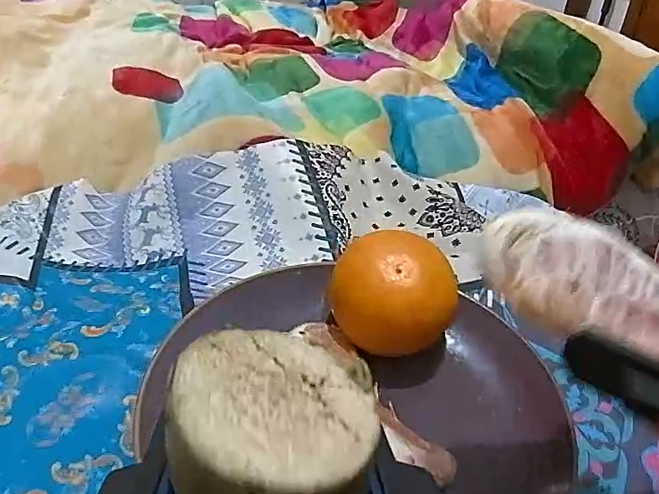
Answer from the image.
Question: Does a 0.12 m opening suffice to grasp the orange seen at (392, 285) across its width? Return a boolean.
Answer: True

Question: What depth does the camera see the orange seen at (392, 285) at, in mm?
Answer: Around 230 mm

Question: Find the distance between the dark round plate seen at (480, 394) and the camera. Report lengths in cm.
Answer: Around 23.7 cm

